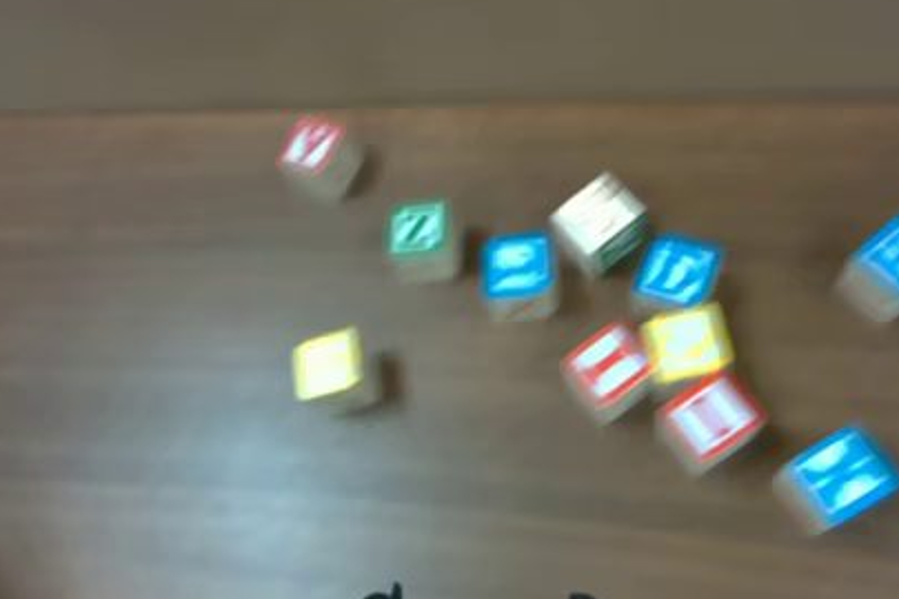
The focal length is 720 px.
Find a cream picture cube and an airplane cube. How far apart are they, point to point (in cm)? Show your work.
Cream picture cube: at (334, 369), depth ≈ 34.9 cm
Airplane cube: at (600, 220), depth ≈ 34.5 cm
Gap across the image ≈ 14.7 cm
Depth gap = 34.9 - 34.5 = 0.4 cm
Total distance = sqrt(gap across the image^2 + depth gap^2) = sqrt(14.7^2 + 0.4^2) = 14.7 cm
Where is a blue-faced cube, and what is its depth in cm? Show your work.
Pixel: (840, 478)
Edges: (815, 444), (859, 514)
Size in pixels = sqrt((859 - 815)^2 + (514 - 444)^2) = 83 px
Actual size ≈ 3.1 cm
Depth = focal length * actual size / size in pixels = 720 * 3.1 / 83 = 26.9 cm
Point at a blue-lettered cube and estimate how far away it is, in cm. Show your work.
Pixel: (520, 262)
Edges: (520, 234), (520, 320)
Size in pixels = 320 - 234 = 86 px
Actual size ≈ 4.2 cm
Depth = focal length * actual size / size in pixels = 720 * 4.2 / 86 = 35.2 cm
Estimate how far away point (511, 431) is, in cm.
35.1
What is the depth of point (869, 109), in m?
0.366
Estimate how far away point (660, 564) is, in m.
0.317
